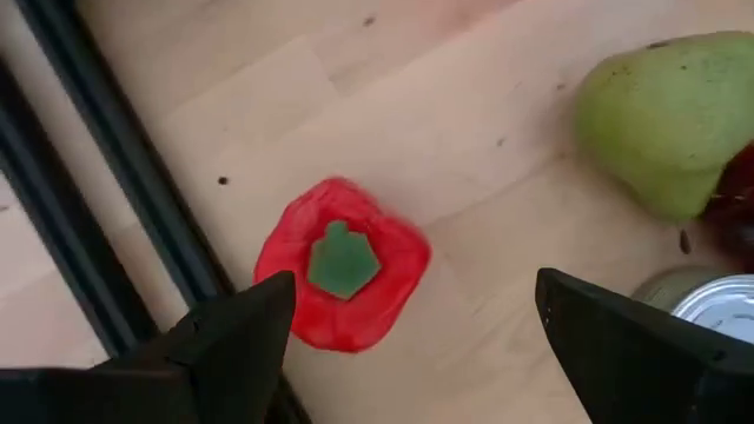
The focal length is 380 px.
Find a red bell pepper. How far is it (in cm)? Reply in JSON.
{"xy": [342, 277], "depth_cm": 15.0}
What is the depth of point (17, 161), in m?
0.204
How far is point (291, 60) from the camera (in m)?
0.223
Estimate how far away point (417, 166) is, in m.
0.225
